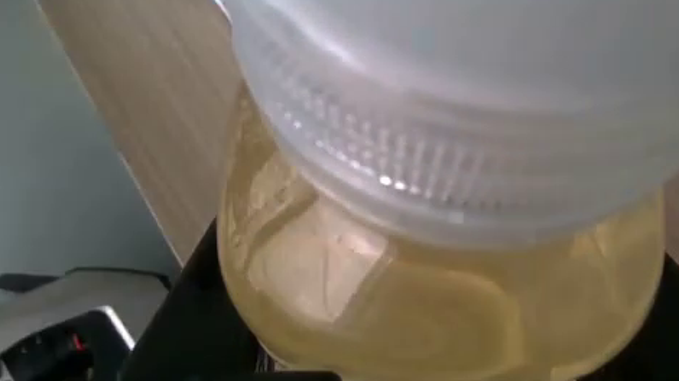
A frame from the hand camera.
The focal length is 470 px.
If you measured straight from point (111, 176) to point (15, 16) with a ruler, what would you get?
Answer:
64.5 cm.
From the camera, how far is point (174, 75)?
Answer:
43.4 cm.
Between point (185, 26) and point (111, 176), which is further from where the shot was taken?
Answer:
Point (111, 176).
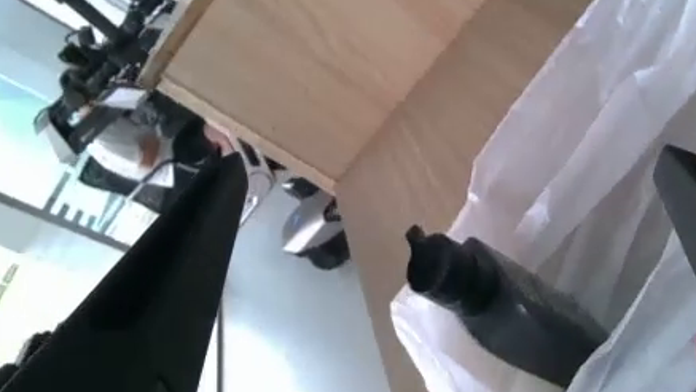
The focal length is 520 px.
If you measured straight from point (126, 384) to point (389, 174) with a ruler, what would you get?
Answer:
54.6 cm.
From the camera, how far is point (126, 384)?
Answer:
7.5 cm.
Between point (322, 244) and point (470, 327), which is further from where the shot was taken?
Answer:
Point (322, 244).
